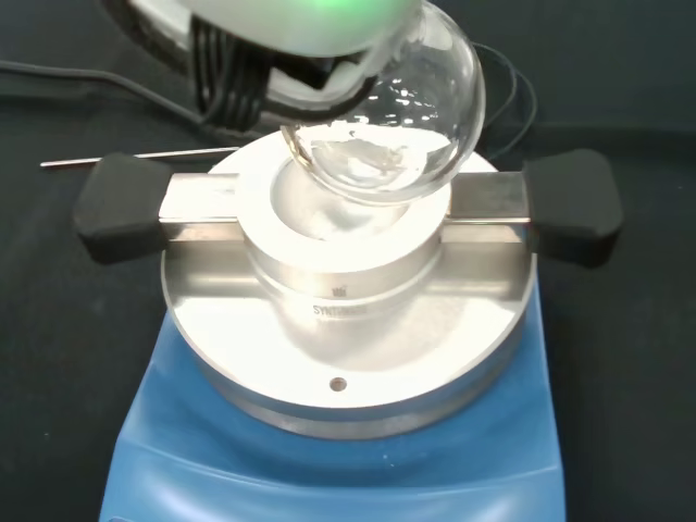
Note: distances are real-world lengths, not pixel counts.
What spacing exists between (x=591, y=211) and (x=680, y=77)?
0.292 metres

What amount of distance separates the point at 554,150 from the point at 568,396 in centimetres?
17.1

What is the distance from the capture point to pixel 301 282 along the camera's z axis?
22.7 centimetres

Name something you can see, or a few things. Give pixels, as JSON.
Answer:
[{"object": "flask", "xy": [397, 120]}]

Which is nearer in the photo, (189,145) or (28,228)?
(28,228)

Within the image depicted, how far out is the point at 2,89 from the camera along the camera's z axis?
476 millimetres

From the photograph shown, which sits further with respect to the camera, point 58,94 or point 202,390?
point 58,94

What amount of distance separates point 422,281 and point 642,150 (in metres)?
0.246

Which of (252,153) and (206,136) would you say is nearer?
(252,153)

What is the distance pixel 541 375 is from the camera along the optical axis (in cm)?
25.5

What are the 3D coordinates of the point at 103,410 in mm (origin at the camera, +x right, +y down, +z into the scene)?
(-117, 70, 317)

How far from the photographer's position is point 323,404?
0.712 feet

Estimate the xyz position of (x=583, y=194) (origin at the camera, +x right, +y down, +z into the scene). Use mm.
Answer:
(80, -24, 231)

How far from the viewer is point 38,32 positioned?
0.518 metres

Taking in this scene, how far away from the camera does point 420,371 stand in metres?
0.222

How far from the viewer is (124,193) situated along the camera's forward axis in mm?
246

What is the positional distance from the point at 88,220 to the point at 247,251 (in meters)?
0.056

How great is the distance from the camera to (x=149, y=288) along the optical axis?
36.2 cm
